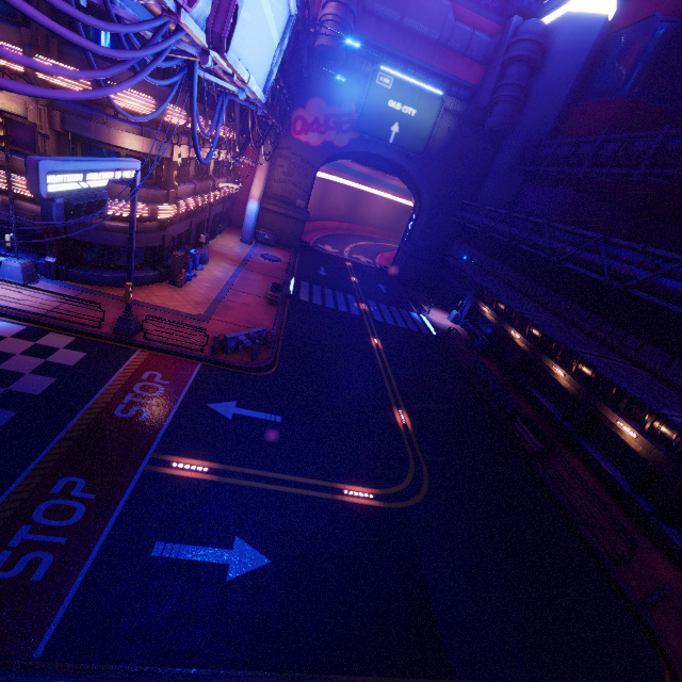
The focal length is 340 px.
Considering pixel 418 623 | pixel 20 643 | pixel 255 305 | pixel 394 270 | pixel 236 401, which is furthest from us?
pixel 394 270

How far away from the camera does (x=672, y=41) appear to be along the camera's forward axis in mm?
24969

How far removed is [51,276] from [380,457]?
18.3 metres

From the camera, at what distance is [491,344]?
92.3ft

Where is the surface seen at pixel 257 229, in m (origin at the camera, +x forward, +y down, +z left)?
(36.28, -11.85, 8.90)

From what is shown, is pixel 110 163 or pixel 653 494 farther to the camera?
pixel 653 494

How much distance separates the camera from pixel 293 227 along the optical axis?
37500 mm

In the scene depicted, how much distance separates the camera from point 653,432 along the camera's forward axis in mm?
15891

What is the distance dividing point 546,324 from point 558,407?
21.1 feet

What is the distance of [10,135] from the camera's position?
1521cm

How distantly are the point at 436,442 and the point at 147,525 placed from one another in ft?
38.5

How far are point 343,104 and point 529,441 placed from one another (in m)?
33.4

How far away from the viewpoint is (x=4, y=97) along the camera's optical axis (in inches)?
552

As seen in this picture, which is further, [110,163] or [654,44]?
[654,44]

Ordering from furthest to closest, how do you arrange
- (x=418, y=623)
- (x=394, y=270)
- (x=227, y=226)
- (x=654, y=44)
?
1. (x=394, y=270)
2. (x=227, y=226)
3. (x=654, y=44)
4. (x=418, y=623)

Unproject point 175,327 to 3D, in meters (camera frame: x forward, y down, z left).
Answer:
(17.02, -0.66, 8.27)

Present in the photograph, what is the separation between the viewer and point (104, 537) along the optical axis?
830 cm

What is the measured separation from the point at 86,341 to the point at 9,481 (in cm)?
700

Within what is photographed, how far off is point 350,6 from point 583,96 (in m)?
21.9

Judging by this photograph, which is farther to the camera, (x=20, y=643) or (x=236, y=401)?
(x=236, y=401)

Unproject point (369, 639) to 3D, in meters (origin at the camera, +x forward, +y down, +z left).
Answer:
(8.17, 7.16, -0.68)

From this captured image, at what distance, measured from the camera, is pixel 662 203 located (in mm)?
29250

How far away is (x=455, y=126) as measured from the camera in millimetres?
34500
